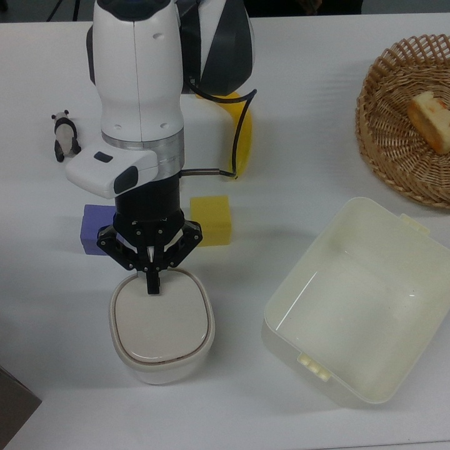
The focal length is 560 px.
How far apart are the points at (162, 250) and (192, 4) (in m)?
0.278
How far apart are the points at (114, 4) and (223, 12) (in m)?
0.142
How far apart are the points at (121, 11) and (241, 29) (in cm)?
15.0
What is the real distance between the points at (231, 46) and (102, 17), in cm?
14.9
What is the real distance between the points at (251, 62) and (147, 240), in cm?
23.5
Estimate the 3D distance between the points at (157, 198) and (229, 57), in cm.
16.8
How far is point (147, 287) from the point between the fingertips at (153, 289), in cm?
1.4
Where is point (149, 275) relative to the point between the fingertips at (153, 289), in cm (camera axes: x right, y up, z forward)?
-0.2, 2.0, -2.7
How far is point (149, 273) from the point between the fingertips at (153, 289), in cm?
3.8
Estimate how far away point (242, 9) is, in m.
0.602
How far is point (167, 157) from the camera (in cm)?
57.1
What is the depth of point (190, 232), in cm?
66.5
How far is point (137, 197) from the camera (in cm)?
59.6
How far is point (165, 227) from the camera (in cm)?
65.0
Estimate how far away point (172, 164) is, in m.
0.581
